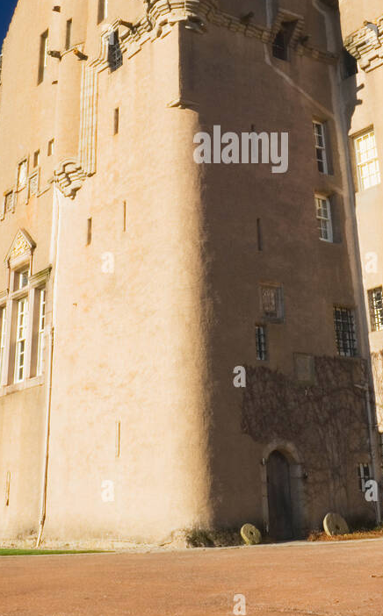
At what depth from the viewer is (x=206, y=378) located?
2359 centimetres

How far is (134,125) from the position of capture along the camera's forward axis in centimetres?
2763

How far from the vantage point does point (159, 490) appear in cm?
2341

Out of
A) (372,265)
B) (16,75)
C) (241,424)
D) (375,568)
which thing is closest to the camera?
(375,568)

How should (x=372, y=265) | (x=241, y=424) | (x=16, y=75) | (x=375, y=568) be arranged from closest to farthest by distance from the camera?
(x=375, y=568) < (x=241, y=424) < (x=372, y=265) < (x=16, y=75)

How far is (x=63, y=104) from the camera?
31.0m

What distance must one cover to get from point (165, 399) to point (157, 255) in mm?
4451

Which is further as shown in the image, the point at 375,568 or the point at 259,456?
the point at 259,456

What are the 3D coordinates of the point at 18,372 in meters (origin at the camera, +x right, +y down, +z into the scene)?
(-6.85, 2.48, 33.11)

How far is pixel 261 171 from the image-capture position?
27.3 m

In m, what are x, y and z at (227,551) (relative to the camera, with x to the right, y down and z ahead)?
(0.89, 5.77, 20.25)

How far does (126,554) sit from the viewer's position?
21.3m

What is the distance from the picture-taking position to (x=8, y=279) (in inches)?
1345

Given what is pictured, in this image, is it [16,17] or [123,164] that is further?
[16,17]

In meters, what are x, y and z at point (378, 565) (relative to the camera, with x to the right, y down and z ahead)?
(3.13, 4.25, 13.94)

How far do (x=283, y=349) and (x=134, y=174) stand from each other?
25.4 ft

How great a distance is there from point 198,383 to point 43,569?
26.7 ft

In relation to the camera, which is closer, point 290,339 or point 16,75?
point 290,339

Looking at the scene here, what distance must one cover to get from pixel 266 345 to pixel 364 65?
38.9 ft

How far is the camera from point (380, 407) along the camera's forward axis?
2749 centimetres

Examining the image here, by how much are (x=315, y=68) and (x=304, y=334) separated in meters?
11.2

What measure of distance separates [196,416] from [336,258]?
29.1 feet

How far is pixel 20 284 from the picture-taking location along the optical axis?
33553 millimetres
